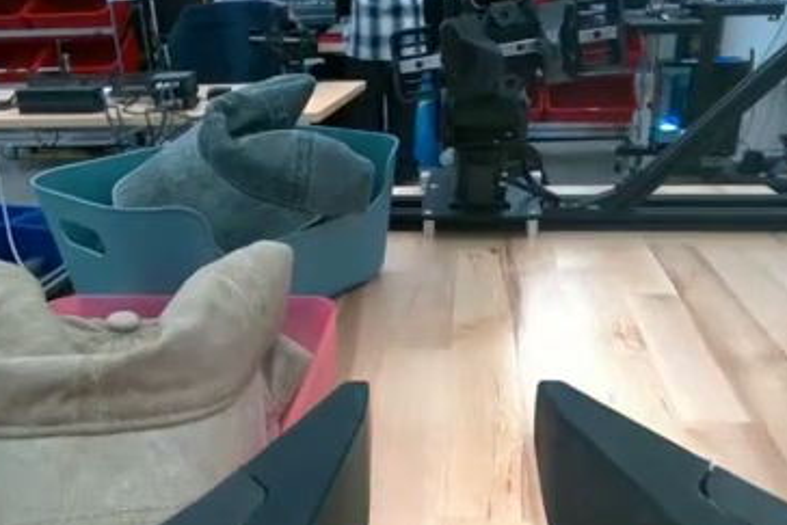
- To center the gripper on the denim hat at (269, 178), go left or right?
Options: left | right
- left
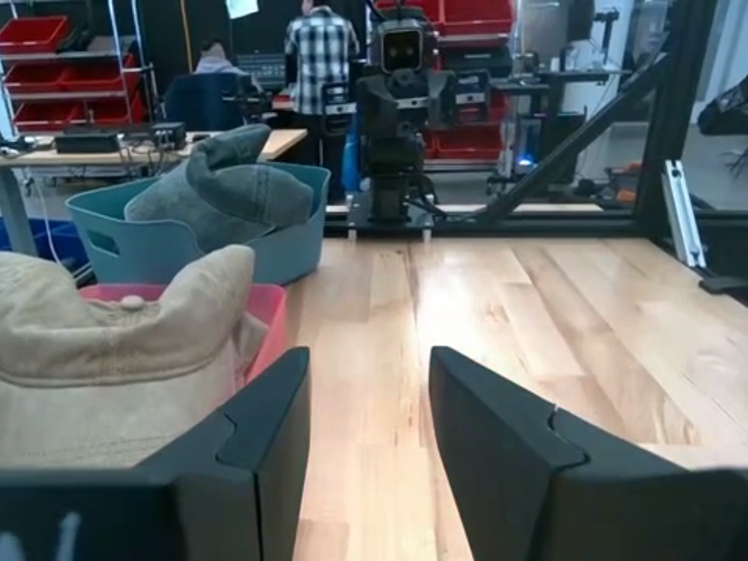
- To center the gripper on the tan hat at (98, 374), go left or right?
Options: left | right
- left
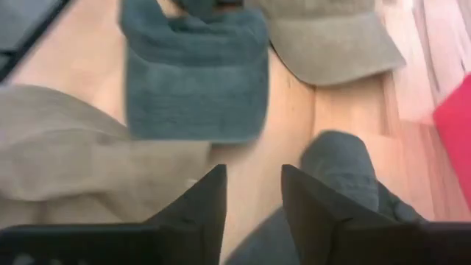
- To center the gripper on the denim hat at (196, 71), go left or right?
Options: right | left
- left
